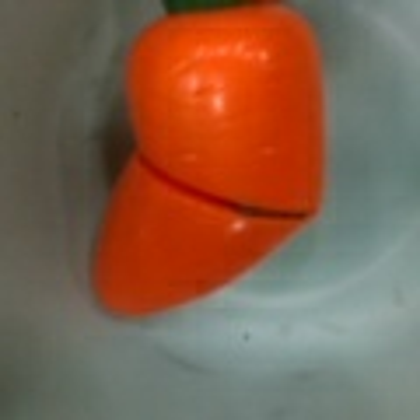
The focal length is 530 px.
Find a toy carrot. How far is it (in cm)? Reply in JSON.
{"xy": [225, 99], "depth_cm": 8.6}
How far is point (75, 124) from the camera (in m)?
0.11
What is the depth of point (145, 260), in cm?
10.1
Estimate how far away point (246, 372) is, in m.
0.13
